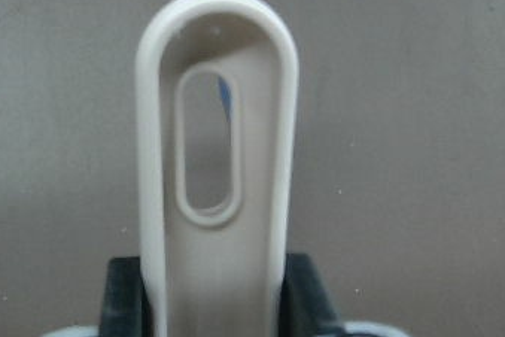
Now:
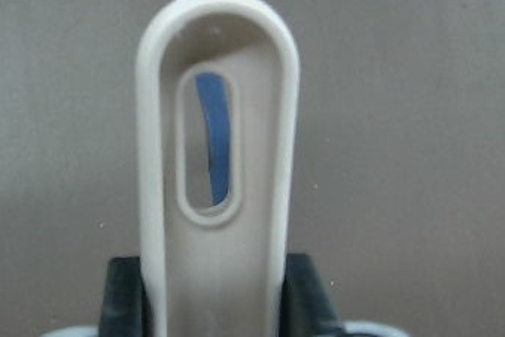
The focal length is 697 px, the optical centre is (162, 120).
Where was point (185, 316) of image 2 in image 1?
moved
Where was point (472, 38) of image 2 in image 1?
[499, 41]
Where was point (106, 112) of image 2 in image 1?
[129, 115]
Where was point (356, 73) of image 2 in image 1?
[381, 77]
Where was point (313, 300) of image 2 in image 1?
on the gripper
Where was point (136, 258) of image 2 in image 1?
on the gripper
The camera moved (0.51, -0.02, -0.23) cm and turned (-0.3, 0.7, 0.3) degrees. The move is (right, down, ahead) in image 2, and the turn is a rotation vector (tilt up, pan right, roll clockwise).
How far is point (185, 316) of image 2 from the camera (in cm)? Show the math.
Same point in image 1: it moved, so can't triangulate
Estimated depth ≈ 16.0 cm
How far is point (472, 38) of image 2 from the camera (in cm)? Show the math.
Same point in image 1: (499, 41)
Lens distortion: small
Without the rotation = (499, 41) rotated by (0.3, -0.7, -0.3) degrees = (488, 36)
Parallax in x = 488 - 472 = 16 px
Pixels from centre = 488 - 162 = 326 px
Depth = (focal length × move right - pixels from centre × move ahead) / parallax = (697 × 0.51 - 326 × (-0.23)) / 16 = (355.47 - (-74.98)) / 16 = 430.45 / 16 = 26.9 cm
